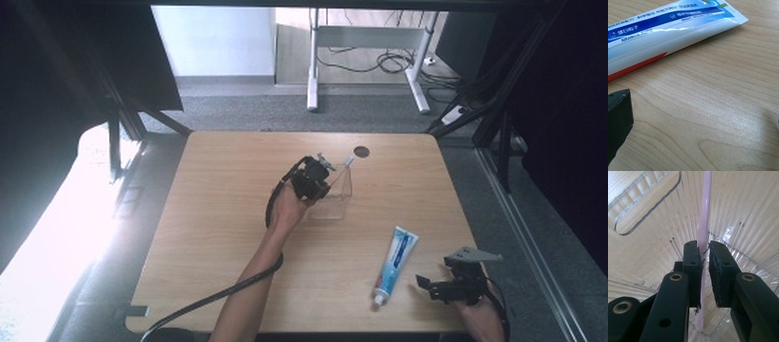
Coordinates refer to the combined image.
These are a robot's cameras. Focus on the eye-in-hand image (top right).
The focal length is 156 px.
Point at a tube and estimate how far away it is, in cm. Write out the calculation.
Pixel: (629, 43)
Endpoints: (626, 19), (644, 64)
Span in the image = √((644 - 626)² + (64 - 19)²) = 48 px
True span ≈ 3.7 cm
Depth = focal length · true span / span in the image = 156 · 3.7 / 48 = 12.0 cm
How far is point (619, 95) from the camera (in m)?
0.075
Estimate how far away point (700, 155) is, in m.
0.100
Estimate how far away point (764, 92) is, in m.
0.115
